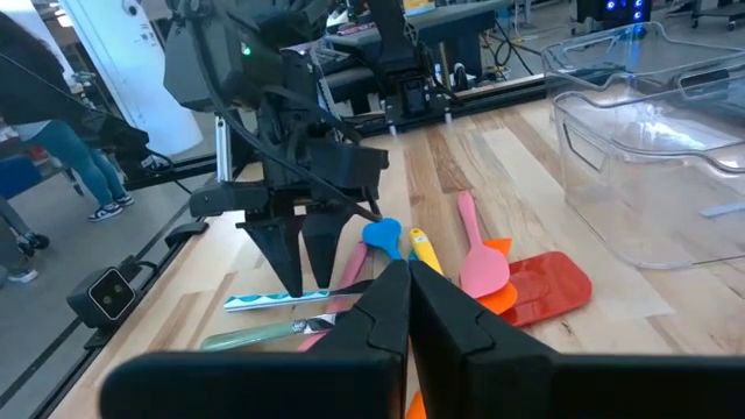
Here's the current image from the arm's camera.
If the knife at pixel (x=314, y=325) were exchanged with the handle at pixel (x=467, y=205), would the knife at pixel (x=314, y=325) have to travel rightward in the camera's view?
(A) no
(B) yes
B

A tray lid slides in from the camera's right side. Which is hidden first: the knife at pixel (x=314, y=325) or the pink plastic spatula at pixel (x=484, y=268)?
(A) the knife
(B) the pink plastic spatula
B

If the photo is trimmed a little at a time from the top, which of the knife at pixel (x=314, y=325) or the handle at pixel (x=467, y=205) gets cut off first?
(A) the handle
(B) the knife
A

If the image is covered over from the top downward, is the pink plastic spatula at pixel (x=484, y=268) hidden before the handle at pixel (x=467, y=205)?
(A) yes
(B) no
B

